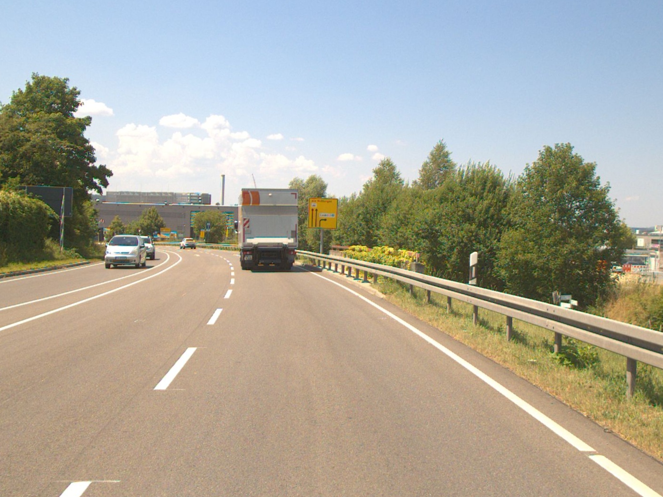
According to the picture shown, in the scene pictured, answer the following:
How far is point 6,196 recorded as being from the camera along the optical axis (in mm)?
37675

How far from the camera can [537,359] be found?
9.49 m

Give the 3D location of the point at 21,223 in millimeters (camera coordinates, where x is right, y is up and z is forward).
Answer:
(-15983, 1230, 39262)

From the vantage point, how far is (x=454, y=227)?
46369mm

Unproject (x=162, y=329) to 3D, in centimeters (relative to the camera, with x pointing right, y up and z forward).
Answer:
(-275, -126, 1244)

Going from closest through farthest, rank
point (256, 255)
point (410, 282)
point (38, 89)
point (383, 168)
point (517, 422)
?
1. point (517, 422)
2. point (410, 282)
3. point (256, 255)
4. point (38, 89)
5. point (383, 168)

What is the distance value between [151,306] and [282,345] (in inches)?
266

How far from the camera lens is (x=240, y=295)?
19959mm

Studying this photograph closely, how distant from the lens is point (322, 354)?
10.2m

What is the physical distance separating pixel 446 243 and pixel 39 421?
41140 mm

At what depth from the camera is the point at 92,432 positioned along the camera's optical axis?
5.99m

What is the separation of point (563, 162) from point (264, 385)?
3245 centimetres

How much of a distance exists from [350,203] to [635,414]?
70.6 m

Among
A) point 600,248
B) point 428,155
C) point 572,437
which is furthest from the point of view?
point 428,155

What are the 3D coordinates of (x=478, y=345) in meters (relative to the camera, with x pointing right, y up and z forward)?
(2.11, -1.32, 11.00)

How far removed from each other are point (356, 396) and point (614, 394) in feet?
8.22

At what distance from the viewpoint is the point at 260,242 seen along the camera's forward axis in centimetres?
3368

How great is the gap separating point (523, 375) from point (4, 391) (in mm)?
5488

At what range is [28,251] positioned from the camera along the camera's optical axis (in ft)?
125

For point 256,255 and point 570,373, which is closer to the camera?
point 570,373

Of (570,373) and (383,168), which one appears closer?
(570,373)

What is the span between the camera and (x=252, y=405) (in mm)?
6979

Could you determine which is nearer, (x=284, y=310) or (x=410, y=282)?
(x=284, y=310)
